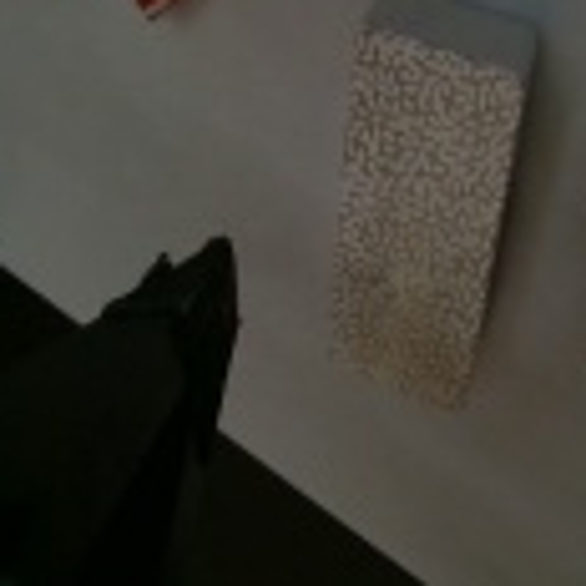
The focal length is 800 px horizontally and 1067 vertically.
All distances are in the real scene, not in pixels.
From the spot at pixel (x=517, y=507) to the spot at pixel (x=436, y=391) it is 0.05 m.
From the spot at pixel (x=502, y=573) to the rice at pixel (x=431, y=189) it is 0.11 m.
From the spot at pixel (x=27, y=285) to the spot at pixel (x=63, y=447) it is 0.21 m.
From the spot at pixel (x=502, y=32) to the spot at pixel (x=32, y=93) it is 0.15 m.
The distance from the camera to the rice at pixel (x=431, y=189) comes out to 0.18 m.
